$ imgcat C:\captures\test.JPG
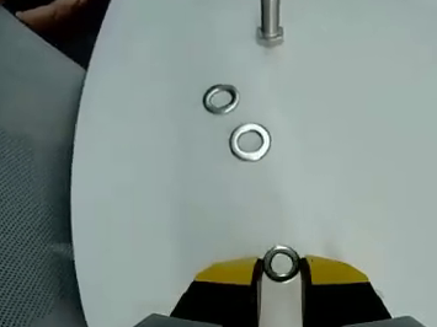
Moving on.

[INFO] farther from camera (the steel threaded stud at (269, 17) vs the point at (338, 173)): steel threaded stud at (269, 17)
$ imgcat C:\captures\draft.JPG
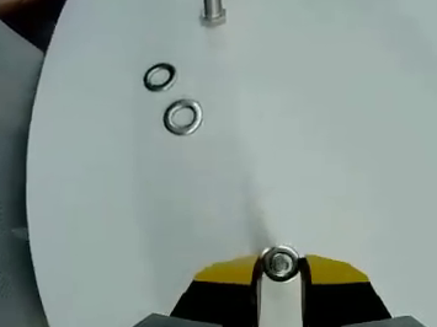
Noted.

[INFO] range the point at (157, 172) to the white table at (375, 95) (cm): 23.3
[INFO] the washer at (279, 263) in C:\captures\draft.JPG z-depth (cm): 11.5
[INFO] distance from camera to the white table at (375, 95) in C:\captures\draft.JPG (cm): 23.2
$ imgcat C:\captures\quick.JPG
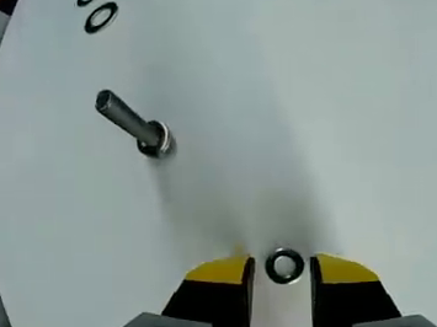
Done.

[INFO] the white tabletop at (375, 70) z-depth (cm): 14.3
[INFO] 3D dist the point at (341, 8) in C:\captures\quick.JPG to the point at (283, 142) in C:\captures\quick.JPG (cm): 11.9
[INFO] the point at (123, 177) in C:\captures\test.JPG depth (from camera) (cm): 24.0
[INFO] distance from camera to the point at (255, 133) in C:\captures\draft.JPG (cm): 22.7
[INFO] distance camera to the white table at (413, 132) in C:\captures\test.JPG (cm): 20.1
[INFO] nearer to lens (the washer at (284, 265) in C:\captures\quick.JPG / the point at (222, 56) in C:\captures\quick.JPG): washer at (284, 265) in C:\captures\quick.JPG
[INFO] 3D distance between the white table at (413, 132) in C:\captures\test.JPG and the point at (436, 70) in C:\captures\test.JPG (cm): 11.6
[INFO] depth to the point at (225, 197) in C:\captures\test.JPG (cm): 21.4
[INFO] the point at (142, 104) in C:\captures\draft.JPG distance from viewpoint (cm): 24.7
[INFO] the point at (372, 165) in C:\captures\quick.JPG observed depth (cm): 13.2
